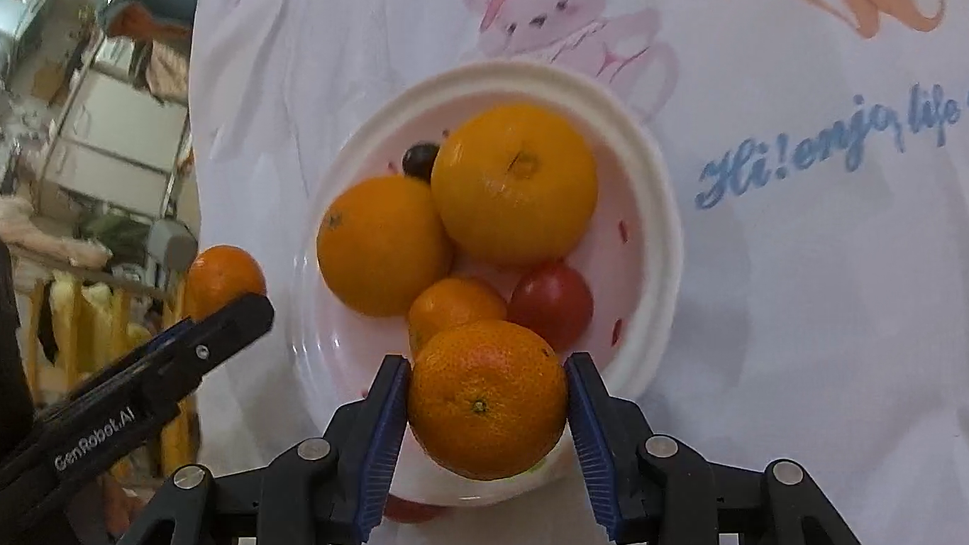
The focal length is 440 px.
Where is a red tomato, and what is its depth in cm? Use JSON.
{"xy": [553, 303], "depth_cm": 14.8}
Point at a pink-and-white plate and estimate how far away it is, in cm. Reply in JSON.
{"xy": [628, 255], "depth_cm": 15.5}
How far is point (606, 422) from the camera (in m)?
0.085
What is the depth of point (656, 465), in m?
0.069
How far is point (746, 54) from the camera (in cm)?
13.9
